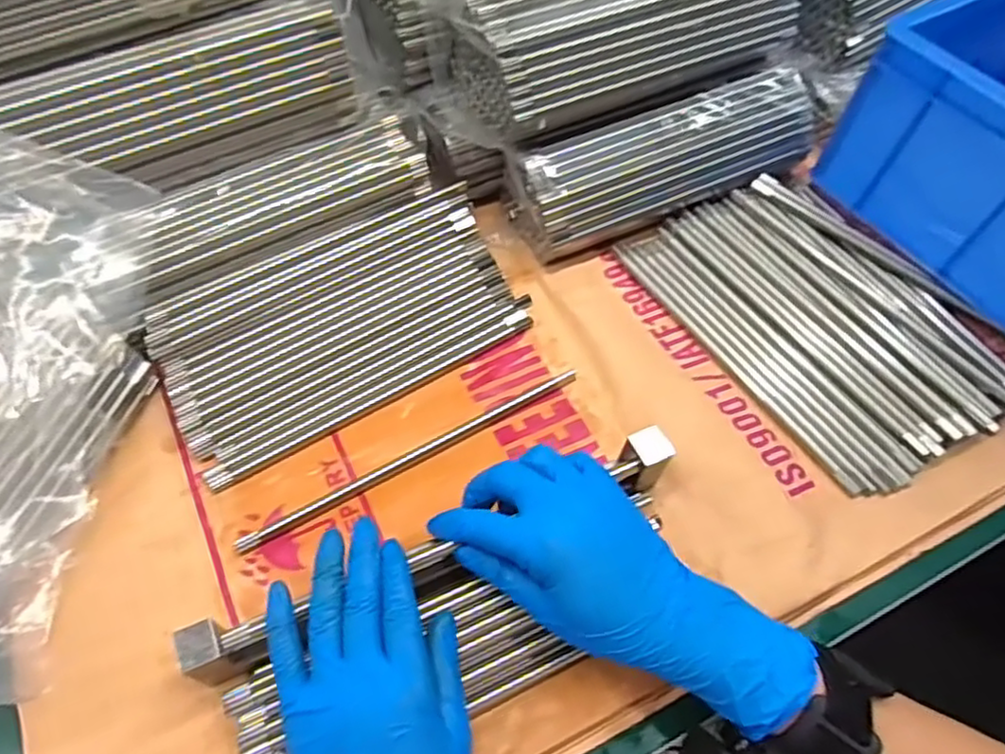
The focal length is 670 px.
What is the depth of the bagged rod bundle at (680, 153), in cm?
50.0
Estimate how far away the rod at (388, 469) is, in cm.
42.1
